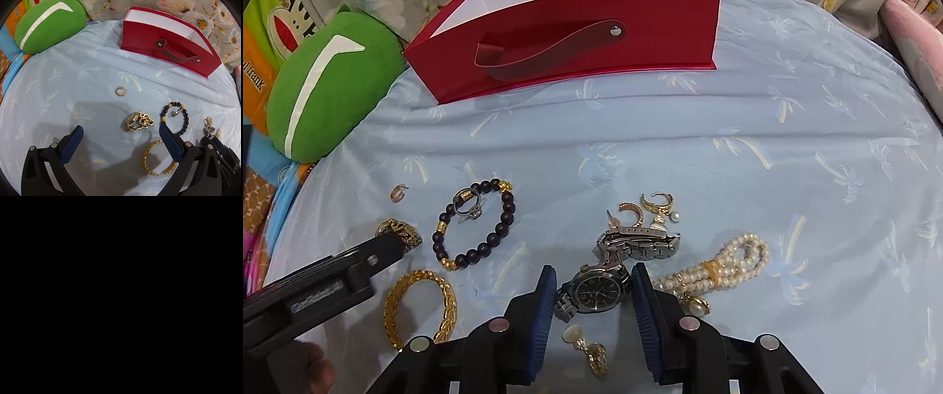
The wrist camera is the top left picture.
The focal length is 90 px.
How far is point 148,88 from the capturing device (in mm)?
163

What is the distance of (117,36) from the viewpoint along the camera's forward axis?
0.26 metres

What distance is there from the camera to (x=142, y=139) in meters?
0.12

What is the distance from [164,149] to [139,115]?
0.07 metres

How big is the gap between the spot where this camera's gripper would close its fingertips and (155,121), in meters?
0.05

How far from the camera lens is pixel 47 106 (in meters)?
0.13

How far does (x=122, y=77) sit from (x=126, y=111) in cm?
6.6

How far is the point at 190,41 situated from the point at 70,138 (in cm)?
28.5

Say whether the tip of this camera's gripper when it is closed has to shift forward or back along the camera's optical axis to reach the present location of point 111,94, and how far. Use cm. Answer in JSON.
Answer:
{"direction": "forward", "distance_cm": 2.3}

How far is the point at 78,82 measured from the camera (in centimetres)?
16.3

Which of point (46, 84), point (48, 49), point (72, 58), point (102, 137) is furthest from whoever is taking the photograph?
point (48, 49)

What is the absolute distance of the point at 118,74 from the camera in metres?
0.18

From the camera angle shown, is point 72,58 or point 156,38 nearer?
point 156,38

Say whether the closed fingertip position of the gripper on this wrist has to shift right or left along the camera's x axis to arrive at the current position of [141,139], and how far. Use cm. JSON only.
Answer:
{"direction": "right", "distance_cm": 3.0}

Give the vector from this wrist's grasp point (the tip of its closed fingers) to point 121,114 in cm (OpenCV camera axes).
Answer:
(0.2, -1.1, 0.8)

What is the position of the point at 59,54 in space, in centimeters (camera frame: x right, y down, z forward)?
(-18.5, -13.4, 21.6)

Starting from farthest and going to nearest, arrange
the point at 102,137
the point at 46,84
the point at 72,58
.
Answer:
the point at 72,58
the point at 46,84
the point at 102,137

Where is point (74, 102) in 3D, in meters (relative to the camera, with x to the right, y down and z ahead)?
(-0.077, 0.008, 0.142)

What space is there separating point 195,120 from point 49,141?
26.6 centimetres

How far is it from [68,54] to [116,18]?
0.31 meters

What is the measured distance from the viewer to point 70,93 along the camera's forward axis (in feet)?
0.49

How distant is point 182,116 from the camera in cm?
13.9

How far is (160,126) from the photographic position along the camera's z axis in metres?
0.11

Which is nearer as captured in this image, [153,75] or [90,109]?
[90,109]

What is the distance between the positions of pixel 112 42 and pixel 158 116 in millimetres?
241

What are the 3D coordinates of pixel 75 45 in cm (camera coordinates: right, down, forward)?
(-14.2, -16.7, 23.8)

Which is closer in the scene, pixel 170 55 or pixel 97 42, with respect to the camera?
pixel 170 55
